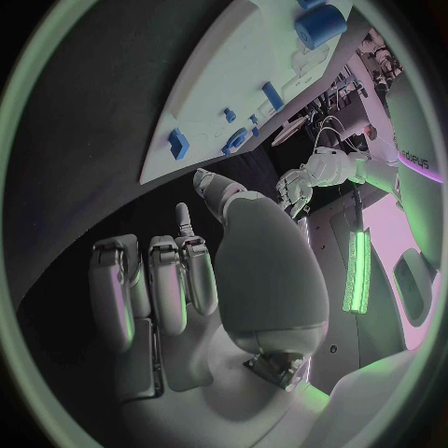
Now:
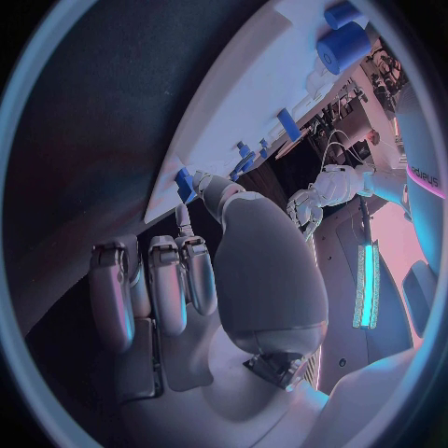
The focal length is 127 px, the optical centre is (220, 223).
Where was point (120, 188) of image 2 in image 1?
[121, 141]
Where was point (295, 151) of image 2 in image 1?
[292, 139]
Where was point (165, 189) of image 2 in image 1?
[160, 149]
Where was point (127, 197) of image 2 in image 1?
[125, 152]
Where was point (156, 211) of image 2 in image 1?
[151, 173]
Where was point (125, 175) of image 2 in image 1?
[126, 128]
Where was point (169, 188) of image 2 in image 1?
[163, 147]
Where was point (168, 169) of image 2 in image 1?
[162, 128]
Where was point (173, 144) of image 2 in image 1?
[167, 105]
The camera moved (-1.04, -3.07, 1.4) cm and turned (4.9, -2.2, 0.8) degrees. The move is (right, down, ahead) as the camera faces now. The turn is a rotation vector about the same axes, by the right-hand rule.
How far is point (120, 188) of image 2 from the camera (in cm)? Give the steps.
Same point in image 1: (121, 141)
Lens distortion: too large to triangulate
Depth by eye ≈ 8.4 cm
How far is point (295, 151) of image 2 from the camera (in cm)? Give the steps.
Same point in image 1: (292, 139)
Lens distortion: too large to triangulate
Depth by eye ≈ 221.2 cm
